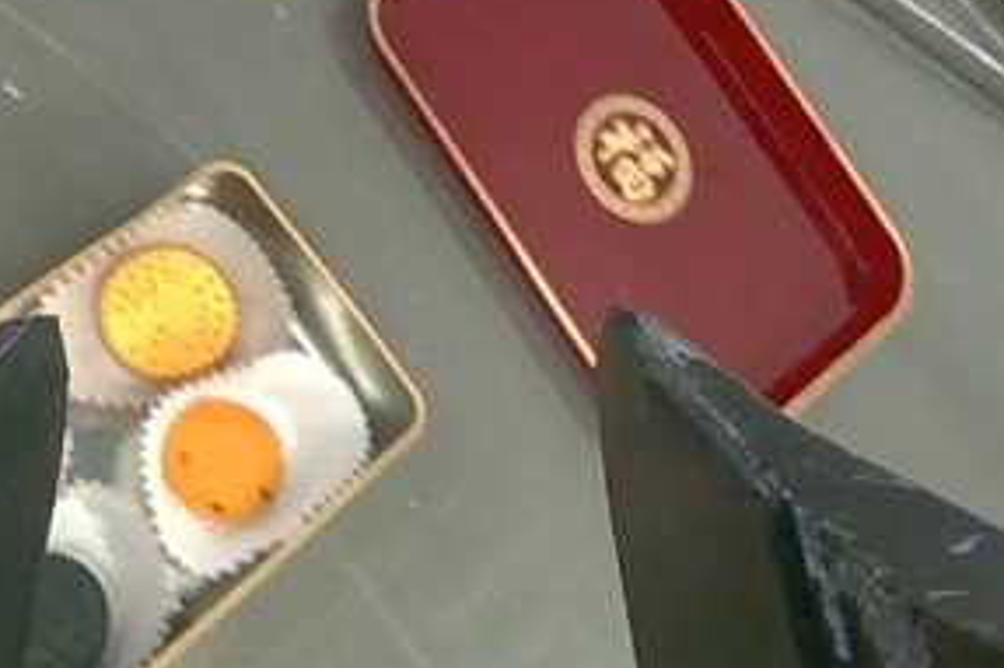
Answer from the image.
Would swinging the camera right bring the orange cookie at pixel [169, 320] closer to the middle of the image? no
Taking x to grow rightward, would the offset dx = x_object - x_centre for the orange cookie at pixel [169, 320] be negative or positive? negative
